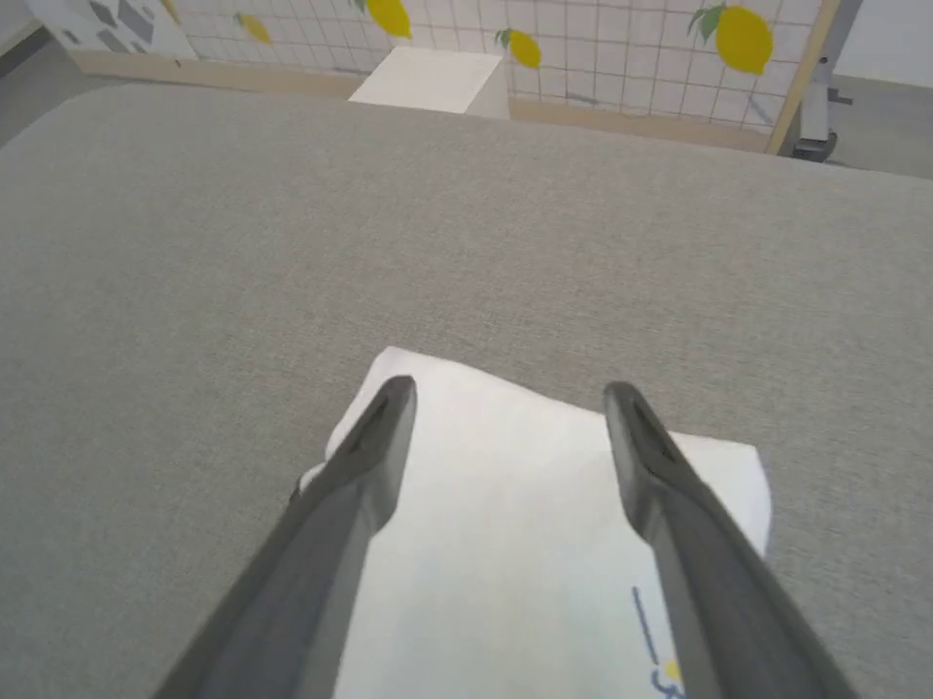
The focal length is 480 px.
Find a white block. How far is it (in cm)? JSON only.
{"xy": [428, 79], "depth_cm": 82.1}
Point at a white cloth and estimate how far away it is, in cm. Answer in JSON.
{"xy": [510, 579], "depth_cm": 17.4}
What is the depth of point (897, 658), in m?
0.164
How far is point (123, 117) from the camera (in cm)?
45.5
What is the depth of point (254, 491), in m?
0.227
